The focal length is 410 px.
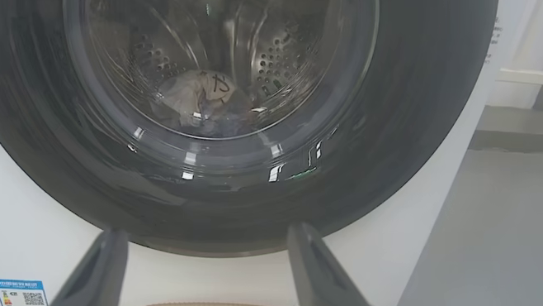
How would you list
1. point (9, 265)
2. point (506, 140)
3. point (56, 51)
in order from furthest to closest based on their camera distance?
point (506, 140), point (9, 265), point (56, 51)

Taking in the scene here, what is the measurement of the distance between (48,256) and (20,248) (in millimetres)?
36

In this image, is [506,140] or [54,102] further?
[506,140]

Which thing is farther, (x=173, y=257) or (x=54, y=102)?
(x=173, y=257)

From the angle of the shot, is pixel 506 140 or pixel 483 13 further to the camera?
pixel 506 140

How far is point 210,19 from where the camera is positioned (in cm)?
41.3

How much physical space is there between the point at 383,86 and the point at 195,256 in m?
0.303

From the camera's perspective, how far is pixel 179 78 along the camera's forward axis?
0.441 meters

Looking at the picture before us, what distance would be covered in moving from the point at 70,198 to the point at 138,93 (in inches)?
5.26

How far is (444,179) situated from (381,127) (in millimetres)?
136

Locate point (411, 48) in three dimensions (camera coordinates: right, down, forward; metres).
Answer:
(0.130, -0.097, 0.402)

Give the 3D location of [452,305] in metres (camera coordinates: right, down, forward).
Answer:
(0.313, 0.267, 0.738)

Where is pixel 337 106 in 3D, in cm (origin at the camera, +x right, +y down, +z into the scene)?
(6.9, -4.9, 44.5)

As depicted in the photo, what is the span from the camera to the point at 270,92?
0.458 metres

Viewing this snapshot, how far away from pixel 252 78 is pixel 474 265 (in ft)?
2.133

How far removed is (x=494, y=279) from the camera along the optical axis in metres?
0.817

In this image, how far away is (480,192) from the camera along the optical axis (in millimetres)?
1108

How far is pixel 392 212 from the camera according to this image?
0.524m

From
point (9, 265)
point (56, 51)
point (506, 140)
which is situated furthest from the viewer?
point (506, 140)

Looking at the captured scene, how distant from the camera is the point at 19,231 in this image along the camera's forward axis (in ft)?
1.507

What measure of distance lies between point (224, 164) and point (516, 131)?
1183mm

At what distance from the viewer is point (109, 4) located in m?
0.378

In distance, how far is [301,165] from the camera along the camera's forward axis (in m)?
0.459
